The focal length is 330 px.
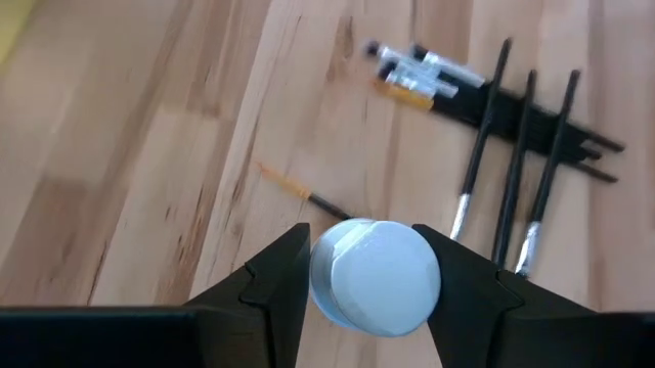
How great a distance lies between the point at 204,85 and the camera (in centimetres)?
18.9

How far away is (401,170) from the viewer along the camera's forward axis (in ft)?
0.635

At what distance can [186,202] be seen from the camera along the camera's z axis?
0.174 meters

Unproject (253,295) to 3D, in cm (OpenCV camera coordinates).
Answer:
(-1.4, 2.0, 6.1)

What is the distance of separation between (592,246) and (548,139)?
7.0cm

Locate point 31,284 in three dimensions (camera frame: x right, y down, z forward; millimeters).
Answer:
(-142, 47, 156)

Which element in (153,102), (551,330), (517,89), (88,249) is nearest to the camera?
(551,330)

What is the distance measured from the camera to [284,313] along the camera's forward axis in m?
0.070

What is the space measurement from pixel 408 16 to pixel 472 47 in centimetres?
4.7

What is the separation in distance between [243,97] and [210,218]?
0.071 meters

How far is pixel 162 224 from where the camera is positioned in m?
0.170

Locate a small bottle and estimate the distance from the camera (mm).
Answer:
[374,276], 78 mm

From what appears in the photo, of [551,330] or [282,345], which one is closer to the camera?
[551,330]

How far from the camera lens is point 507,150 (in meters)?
0.205

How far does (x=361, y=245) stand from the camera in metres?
0.080

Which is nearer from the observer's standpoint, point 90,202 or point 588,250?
point 90,202

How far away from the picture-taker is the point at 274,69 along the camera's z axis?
19.7 cm

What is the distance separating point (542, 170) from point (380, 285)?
0.179 meters
